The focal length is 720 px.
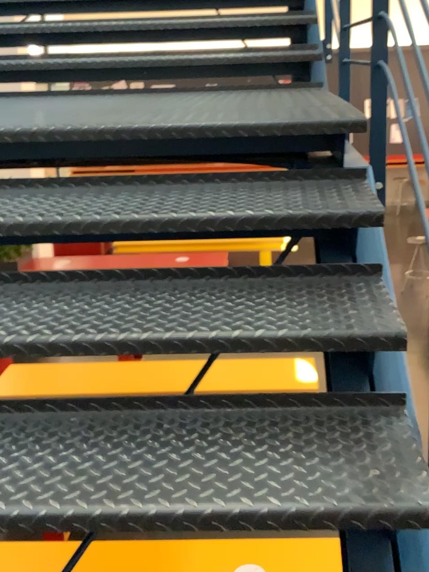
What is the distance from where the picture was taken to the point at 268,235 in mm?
1752

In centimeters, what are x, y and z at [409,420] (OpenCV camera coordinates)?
(37, 25, 138)

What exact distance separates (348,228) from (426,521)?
2.46 feet

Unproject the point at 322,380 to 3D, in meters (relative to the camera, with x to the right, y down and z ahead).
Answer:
(0.23, 0.20, 1.54)

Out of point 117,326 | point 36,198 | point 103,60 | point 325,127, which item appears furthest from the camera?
point 103,60

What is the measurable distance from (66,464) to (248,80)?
240 cm

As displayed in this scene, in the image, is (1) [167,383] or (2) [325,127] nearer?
(1) [167,383]

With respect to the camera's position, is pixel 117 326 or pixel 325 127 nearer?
pixel 117 326

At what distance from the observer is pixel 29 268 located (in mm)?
1756

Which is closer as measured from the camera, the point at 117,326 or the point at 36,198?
the point at 117,326

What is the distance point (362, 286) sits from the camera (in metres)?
1.60

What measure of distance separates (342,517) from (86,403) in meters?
0.59

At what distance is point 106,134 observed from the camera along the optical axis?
74.8 inches

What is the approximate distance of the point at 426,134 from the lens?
1385 mm

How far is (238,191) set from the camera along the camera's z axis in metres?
1.76

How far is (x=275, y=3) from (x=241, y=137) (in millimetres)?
2208

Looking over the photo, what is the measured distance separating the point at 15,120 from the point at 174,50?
1601 mm

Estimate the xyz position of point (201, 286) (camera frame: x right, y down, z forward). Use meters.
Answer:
(-0.03, 0.00, 1.63)

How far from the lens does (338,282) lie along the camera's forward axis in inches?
63.7

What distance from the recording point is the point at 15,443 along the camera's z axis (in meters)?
1.37

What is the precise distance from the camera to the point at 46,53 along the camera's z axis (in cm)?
352

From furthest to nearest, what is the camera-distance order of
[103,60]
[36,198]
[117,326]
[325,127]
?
[103,60], [325,127], [36,198], [117,326]

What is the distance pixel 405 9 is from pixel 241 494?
1.08 meters
